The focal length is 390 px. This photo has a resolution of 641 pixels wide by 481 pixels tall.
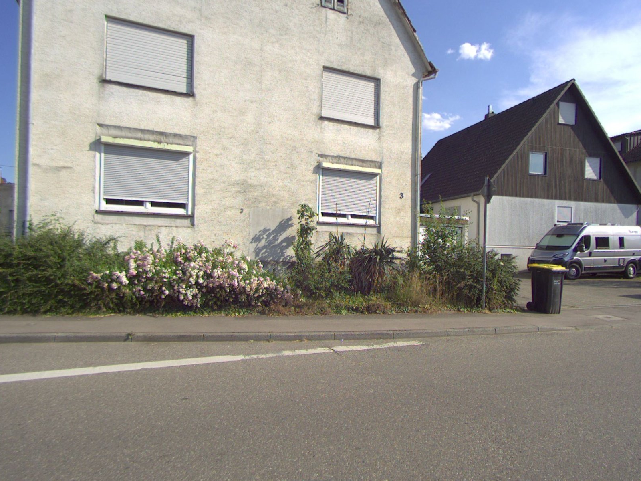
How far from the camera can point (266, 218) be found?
33.3 feet

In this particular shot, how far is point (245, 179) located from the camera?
9.96 metres

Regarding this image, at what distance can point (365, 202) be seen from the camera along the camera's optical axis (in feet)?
37.7

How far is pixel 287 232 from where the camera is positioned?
10411mm

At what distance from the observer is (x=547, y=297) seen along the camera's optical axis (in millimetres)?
9087

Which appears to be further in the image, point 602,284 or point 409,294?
point 602,284

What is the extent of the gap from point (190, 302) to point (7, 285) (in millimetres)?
3032

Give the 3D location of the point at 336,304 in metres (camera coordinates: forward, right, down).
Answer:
(7.81, 0.32, 1.21)

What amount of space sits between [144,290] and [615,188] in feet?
84.9

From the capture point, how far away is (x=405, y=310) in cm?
780

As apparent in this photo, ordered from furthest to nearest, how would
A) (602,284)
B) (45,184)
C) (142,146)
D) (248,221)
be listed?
1. (602,284)
2. (248,221)
3. (142,146)
4. (45,184)

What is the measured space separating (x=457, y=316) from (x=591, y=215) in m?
19.8

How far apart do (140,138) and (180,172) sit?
3.56 feet

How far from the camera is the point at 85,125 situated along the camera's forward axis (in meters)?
8.52

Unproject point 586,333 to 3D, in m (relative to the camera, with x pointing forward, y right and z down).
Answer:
(6.93, 4.69, 1.57)

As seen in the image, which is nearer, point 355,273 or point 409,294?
point 409,294

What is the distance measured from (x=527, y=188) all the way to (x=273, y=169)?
16.4m

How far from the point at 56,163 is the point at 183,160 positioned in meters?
2.54

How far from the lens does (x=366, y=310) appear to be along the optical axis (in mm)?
7606

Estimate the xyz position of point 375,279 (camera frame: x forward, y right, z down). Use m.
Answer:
(9.14, 1.27, 0.87)

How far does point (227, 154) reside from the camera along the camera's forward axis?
977 centimetres

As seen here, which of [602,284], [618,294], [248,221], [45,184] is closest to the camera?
[45,184]

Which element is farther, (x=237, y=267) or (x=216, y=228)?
(x=216, y=228)
